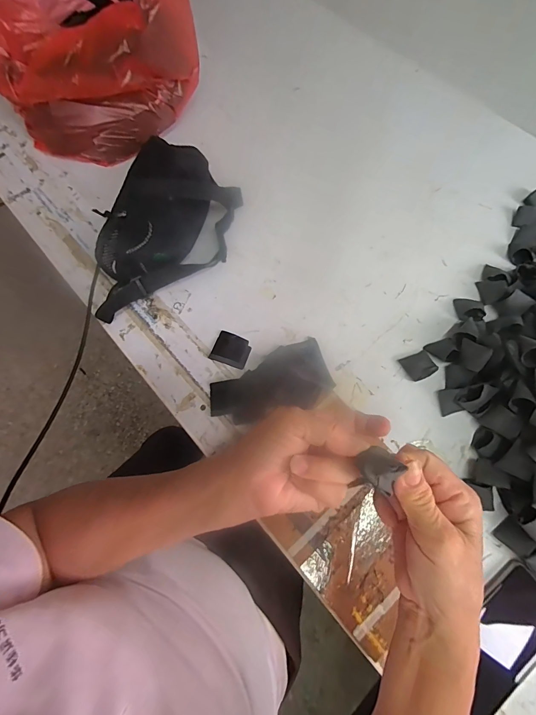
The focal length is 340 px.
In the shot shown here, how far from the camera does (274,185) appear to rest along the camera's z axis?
0.627 m

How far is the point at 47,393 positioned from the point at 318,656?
130.0 cm

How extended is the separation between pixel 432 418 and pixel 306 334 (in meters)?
0.212

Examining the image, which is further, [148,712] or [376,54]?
[376,54]

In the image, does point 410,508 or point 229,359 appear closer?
point 410,508

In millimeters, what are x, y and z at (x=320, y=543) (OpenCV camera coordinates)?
(62, 220, 398)

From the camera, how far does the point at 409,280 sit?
21.65 inches

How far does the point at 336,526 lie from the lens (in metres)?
0.404

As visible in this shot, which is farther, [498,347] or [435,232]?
[435,232]

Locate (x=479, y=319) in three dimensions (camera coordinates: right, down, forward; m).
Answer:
(0.316, -0.056, 0.505)

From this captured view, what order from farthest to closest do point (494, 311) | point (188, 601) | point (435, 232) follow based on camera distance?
point (435, 232), point (494, 311), point (188, 601)

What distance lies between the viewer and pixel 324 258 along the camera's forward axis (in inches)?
22.34

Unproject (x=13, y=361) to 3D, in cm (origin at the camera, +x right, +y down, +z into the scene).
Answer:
(-107.0, 1.7, 142.1)

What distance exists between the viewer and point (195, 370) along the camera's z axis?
0.487m

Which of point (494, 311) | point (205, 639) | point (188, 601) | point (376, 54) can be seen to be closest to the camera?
point (205, 639)

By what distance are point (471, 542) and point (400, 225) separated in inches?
21.04

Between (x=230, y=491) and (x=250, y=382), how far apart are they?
0.245 meters

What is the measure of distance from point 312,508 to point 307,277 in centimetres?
39.3

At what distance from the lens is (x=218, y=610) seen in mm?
352

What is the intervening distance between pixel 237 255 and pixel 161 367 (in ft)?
0.726

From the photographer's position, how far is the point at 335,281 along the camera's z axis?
0.547 meters

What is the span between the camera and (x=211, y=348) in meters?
0.502

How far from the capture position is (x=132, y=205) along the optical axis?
50.6 cm
